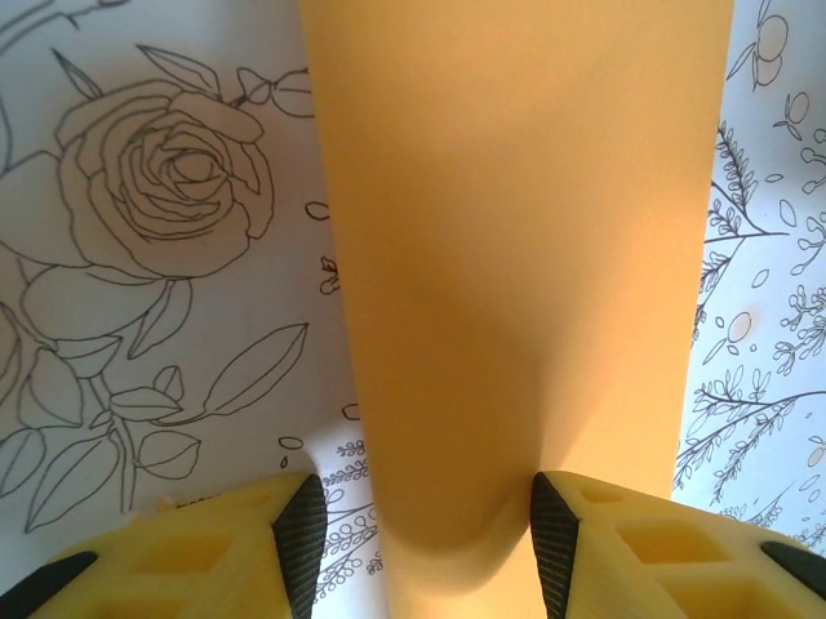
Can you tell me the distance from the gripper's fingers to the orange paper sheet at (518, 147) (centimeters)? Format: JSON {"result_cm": 6.4}
